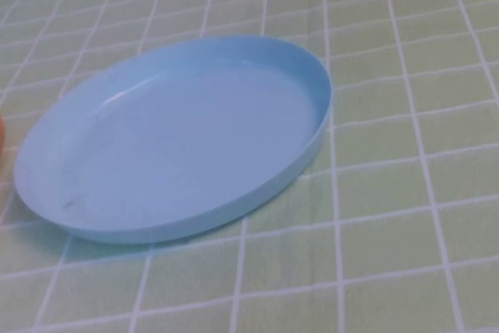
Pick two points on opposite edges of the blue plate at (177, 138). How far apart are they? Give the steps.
Real span ≈ 18.0 cm
Edge pixels: (19, 197), (331, 88)
Apparent span = sqrt((331 - 19)^2 + (197 - 88)^2) = 330 px
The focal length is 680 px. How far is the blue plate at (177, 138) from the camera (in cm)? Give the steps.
Depth = focal length * real span / apparent span = 680 * 18.0 / 330 = 37.1 cm
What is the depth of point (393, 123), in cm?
38.6
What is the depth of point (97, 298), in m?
0.315
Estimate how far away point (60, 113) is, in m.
0.422
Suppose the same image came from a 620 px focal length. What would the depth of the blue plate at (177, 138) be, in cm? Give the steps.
Depth = focal length * real span / apparent span = 620 * 18.0 / 330 = 33.8 cm
